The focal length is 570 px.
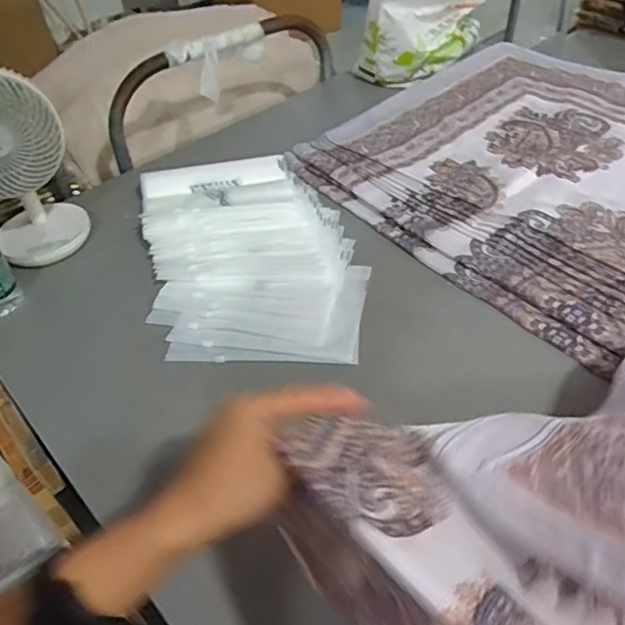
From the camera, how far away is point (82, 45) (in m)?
1.222

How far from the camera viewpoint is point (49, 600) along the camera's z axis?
34.5 centimetres

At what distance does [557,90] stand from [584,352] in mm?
618

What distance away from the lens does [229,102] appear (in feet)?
4.359

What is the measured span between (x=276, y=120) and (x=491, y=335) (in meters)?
0.711

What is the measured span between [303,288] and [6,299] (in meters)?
0.388

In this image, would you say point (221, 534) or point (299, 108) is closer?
point (221, 534)

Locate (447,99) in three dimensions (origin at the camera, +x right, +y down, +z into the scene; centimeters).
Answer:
(24.5, -38.9, 105.3)

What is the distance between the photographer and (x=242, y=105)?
4.466 ft

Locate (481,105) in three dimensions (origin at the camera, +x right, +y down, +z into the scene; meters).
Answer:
(0.296, -0.365, 1.019)

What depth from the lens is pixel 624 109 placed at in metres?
0.979

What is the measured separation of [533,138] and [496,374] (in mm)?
478

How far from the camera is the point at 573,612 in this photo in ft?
1.036

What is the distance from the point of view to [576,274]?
2.291 ft

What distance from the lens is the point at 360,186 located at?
0.885 metres

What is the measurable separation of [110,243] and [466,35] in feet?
2.709

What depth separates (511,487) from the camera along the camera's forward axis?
398 millimetres

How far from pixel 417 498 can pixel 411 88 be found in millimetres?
900

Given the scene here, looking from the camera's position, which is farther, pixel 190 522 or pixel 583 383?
pixel 583 383

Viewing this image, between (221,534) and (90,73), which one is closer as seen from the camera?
(221,534)

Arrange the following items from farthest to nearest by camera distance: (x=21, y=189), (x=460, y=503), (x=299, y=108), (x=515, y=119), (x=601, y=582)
(x=299, y=108)
(x=515, y=119)
(x=21, y=189)
(x=460, y=503)
(x=601, y=582)

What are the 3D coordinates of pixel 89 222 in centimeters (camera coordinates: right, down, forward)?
(-33.0, -13.4, 84.4)

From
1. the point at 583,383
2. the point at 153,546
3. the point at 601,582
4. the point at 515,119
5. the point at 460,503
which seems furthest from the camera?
the point at 515,119
